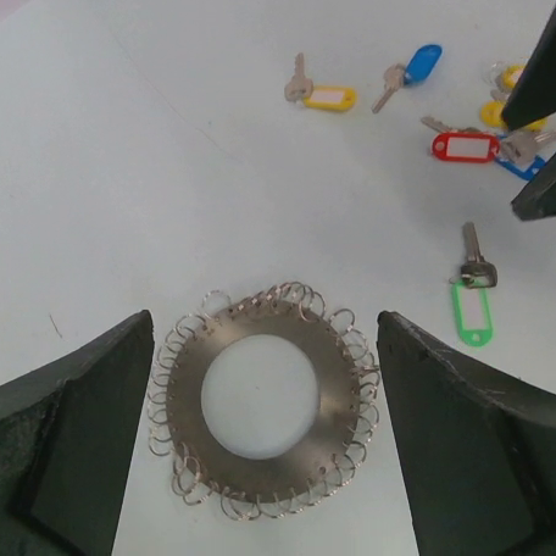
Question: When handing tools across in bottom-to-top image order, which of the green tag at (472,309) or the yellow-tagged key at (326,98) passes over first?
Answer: The green tag

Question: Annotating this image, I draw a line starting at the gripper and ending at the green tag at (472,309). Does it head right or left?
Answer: Right

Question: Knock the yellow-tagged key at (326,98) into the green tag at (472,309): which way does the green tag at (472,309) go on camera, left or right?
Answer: Right

